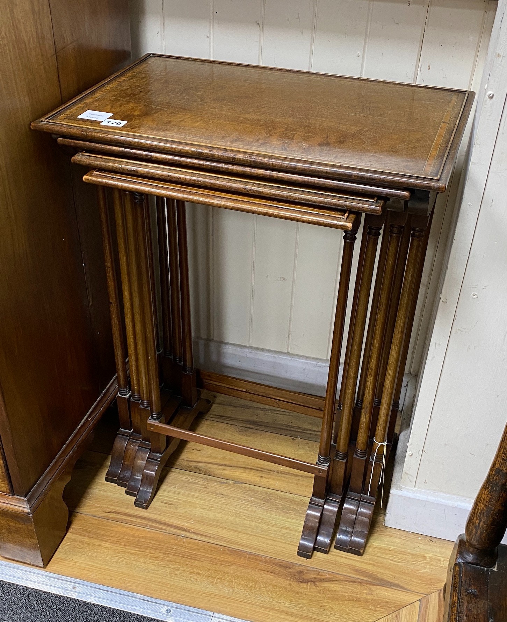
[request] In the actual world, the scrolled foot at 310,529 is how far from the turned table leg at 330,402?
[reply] Best guess: 0.22 m.
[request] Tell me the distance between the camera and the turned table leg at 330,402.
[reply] The turned table leg at 330,402 sits about 1.42 m away.
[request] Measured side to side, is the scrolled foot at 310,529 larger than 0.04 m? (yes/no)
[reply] No.
